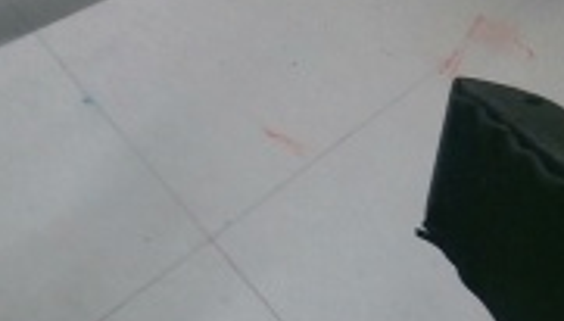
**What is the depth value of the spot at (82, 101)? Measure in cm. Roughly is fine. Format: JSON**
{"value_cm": 18}

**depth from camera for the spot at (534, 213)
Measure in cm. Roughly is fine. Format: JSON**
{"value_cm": 9}

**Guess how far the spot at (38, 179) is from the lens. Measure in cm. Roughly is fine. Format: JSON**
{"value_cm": 16}

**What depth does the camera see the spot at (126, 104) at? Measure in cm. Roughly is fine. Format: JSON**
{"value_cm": 18}

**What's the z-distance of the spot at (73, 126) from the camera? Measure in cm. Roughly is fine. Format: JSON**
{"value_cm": 17}

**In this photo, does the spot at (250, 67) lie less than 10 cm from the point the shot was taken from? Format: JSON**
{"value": false}

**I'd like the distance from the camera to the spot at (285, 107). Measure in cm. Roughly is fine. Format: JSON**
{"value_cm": 21}

